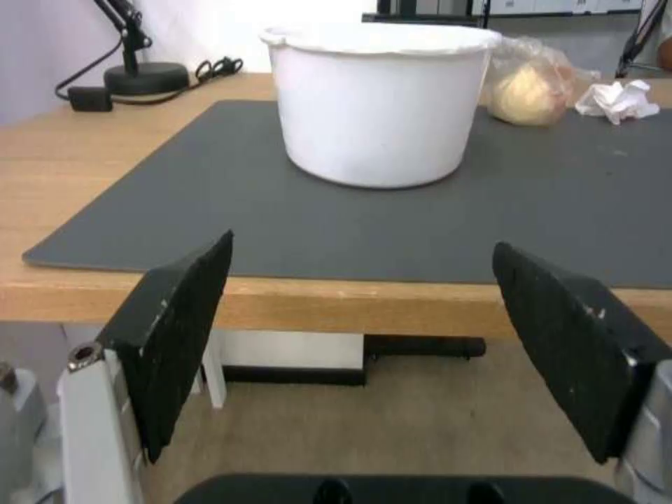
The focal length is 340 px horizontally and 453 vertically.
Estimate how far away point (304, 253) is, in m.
0.227
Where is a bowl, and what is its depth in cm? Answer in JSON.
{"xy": [378, 106], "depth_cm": 25.6}
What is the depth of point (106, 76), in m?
0.596
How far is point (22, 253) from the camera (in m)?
0.224
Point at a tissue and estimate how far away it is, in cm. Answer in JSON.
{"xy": [619, 99], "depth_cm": 46.2}
